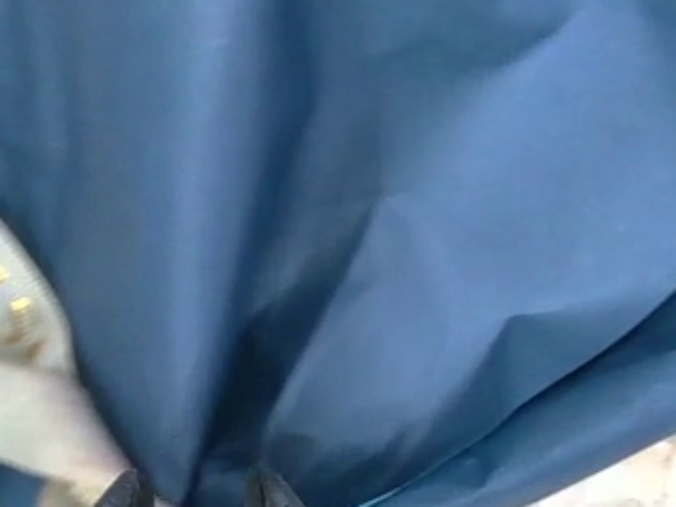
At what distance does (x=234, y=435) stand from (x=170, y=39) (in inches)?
2.77

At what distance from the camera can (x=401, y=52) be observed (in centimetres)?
15.2

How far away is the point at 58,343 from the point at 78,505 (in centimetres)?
3.1

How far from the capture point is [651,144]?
0.153 meters

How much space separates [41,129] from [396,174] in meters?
0.062

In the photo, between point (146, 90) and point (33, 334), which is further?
point (33, 334)

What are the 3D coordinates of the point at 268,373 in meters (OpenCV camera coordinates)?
(-0.013, 0.022, 0.165)

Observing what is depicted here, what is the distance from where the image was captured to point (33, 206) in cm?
16.8

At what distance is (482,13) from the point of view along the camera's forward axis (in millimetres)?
151

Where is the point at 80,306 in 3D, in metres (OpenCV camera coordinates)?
(-0.047, 0.010, 0.164)

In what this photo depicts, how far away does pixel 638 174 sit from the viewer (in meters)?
0.154

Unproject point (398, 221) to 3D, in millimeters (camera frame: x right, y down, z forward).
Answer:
(10, -5, 161)

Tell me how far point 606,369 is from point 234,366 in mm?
63

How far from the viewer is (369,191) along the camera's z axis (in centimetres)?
16.0

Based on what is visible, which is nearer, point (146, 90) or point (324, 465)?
point (146, 90)

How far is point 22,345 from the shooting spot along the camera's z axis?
0.168 meters

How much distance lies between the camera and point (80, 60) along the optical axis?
14.9 centimetres

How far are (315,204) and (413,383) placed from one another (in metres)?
0.035

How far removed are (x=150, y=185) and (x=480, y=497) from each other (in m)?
0.076

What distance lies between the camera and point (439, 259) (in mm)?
161
